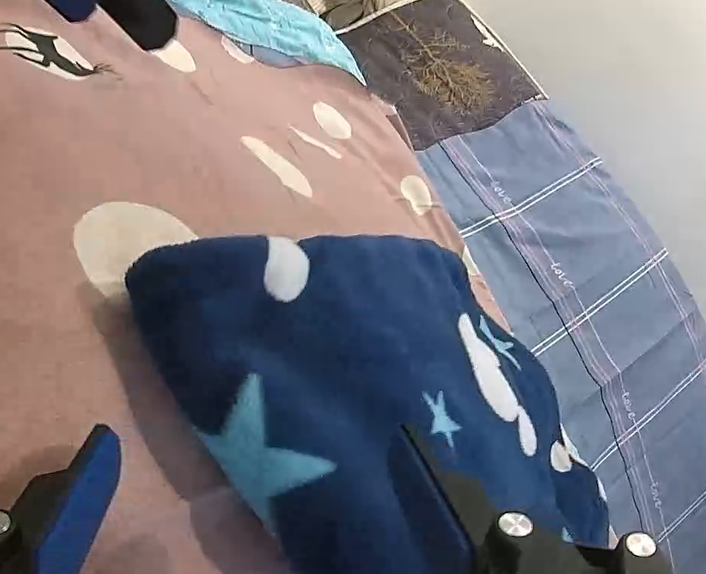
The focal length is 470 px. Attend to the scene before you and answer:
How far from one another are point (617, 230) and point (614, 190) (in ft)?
0.390

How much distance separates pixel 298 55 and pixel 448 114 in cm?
61.0

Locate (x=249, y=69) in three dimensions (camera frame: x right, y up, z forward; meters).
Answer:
(-0.117, 0.272, 0.531)

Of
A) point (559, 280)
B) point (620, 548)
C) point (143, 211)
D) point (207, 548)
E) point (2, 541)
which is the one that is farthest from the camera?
point (559, 280)

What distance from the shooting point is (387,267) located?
233 millimetres

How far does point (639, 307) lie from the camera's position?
3.309ft

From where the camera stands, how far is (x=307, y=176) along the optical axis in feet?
1.246

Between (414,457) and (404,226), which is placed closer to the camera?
(414,457)

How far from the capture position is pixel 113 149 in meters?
0.208

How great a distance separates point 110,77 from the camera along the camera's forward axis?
0.260 m

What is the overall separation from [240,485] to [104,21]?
378 mm

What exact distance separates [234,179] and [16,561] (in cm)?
25.3

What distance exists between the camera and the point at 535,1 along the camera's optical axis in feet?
4.031

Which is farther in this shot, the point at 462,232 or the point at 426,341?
the point at 462,232

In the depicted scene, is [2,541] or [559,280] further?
[559,280]

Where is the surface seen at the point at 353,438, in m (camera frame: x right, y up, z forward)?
(0.001, -0.051, 0.154)

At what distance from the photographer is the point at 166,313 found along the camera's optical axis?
0.155 m

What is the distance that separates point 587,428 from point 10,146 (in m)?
1.081

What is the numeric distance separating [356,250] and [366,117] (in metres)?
0.577

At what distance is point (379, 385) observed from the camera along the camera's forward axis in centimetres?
17.6

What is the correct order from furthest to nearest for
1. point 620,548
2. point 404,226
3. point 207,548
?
point 404,226, point 207,548, point 620,548

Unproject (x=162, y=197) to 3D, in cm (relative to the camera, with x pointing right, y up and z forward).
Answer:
(-9.2, 4.5, 21.5)

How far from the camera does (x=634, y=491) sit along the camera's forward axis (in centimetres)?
89.4
